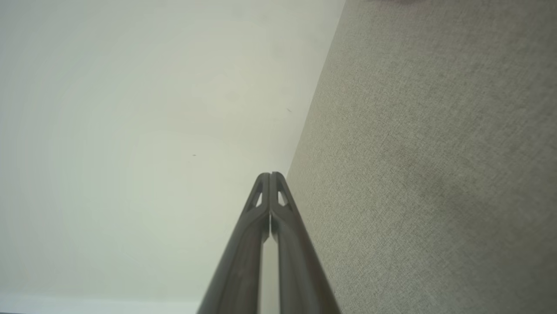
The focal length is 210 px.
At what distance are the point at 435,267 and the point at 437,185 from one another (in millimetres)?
55

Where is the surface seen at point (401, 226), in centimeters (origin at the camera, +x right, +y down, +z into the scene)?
(9.8, 4.2, 16.8)

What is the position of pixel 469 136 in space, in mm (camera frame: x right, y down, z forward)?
(118, -23, 128)

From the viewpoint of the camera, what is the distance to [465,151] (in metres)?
0.13

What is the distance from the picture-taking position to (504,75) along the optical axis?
11.2 centimetres

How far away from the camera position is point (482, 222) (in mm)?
116

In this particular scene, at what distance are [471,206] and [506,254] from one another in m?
0.03

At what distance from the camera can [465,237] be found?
12.4 cm

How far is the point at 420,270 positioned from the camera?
14.9 cm

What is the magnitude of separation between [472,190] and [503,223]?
0.02 m

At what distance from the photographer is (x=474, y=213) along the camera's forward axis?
0.395 feet

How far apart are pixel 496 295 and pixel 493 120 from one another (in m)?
0.10

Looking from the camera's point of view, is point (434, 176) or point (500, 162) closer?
point (500, 162)

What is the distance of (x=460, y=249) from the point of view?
126 mm

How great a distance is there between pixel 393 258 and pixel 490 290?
2.63 inches

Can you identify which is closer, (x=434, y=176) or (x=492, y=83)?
(x=492, y=83)

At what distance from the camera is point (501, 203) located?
10.9 cm

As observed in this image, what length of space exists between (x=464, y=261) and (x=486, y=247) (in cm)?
1.6

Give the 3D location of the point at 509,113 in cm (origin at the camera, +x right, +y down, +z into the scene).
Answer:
(12.5, -3.3, 10.9)

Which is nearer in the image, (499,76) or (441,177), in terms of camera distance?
(499,76)

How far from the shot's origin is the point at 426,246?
0.15m
